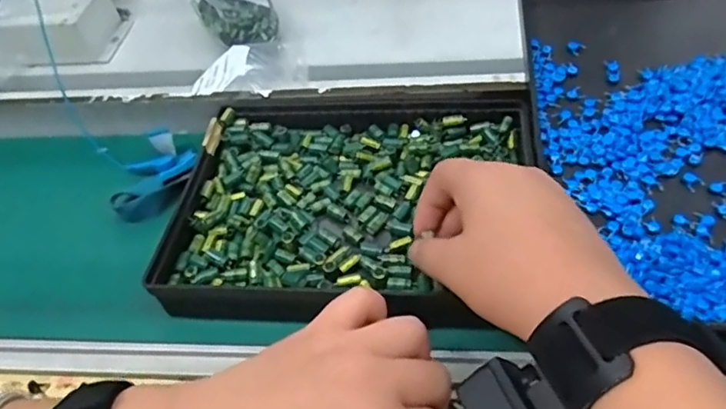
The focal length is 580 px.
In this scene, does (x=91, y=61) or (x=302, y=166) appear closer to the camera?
(x=302, y=166)

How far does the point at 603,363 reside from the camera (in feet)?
0.654

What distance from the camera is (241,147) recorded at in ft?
1.407

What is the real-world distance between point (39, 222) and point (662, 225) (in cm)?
47.1

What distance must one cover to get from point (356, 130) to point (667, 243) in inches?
8.67

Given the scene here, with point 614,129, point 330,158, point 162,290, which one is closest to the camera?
point 162,290

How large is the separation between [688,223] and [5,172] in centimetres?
51.3

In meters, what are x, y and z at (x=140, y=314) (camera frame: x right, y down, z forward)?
(-0.187, 0.093, 0.487)

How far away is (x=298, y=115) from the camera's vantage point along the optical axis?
1.427 feet

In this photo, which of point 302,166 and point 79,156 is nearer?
point 302,166

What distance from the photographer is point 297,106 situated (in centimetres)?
43.4

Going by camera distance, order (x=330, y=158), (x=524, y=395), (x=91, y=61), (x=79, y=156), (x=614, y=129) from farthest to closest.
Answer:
(x=91, y=61), (x=79, y=156), (x=330, y=158), (x=614, y=129), (x=524, y=395)

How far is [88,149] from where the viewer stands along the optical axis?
1.570ft

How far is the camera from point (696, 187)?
35.3 cm

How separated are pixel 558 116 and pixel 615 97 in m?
0.040

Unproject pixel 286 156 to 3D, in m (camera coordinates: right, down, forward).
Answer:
(-0.056, -0.035, 0.426)

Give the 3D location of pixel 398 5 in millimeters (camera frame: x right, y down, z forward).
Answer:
(51, -286, 836)

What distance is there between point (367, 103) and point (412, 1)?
18.72 inches

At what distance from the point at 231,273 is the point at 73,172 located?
21.9 cm

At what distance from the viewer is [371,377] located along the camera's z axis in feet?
0.805

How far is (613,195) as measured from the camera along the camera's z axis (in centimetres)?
35.4

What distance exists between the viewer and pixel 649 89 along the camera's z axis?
38.7 centimetres

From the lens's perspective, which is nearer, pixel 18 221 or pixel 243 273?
pixel 243 273
